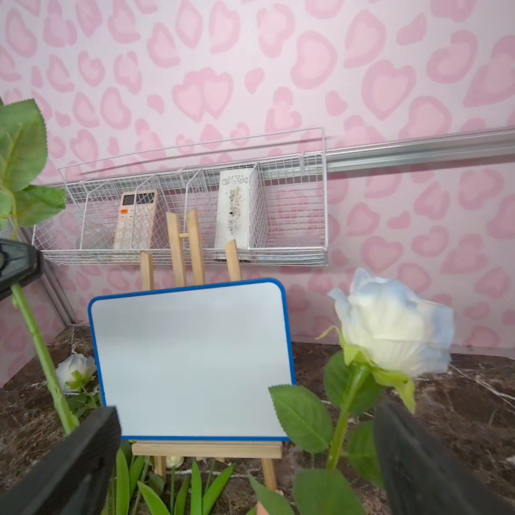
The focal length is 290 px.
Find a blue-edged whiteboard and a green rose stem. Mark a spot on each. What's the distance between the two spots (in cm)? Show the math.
Blue-edged whiteboard: pixel (191, 347), depth ~ 41.5 cm
Green rose stem: pixel (360, 372), depth ~ 18.3 cm
Gap across the image ~ 15.6 cm
Depth gap = 41.5 - 18.3 = 23.2 cm
Distance = sqrt(gap across the image**2 + depth gap**2) = sqrt(15.6**2 + 23.2**2) = 28.0 cm
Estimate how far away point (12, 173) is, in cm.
17.7
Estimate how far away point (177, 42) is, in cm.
49.6
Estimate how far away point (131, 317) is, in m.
0.429
